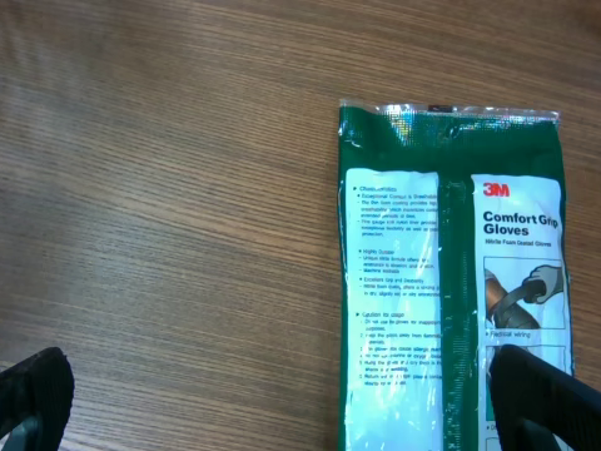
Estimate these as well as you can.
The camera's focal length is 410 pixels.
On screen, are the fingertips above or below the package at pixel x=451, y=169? The fingertips appear below the package at pixel x=451, y=169 in the 2D image.
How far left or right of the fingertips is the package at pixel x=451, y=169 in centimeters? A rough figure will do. That's 10 cm to the right.
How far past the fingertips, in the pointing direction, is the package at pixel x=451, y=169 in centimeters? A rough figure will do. 16 cm forward.
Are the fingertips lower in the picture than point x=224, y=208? Yes.
